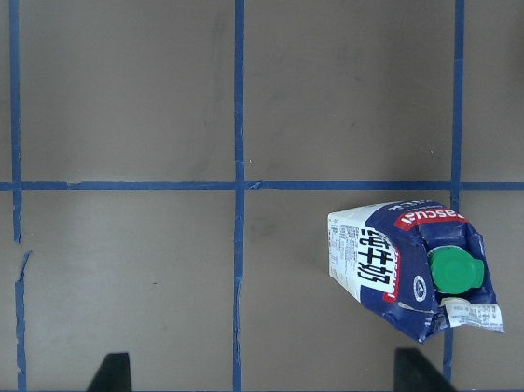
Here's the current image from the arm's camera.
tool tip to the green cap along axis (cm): 13
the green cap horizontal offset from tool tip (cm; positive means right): +14
